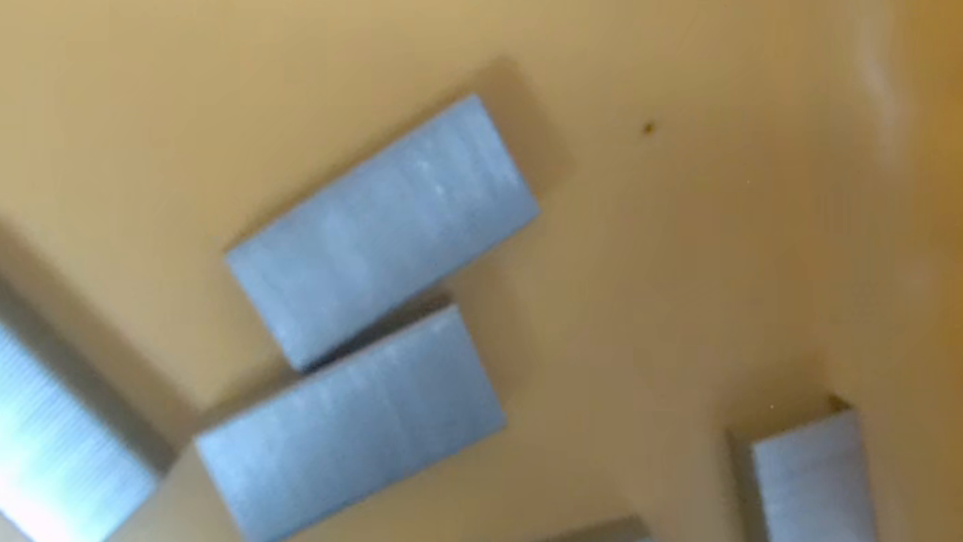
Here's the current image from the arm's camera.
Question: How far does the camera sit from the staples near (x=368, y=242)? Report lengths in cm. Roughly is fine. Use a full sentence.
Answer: The camera sees the staples near (x=368, y=242) at a depth of 9 cm.

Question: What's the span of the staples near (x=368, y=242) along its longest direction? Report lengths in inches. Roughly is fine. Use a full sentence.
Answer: The maximum extent of the staples near (x=368, y=242) is roughly 1 in.

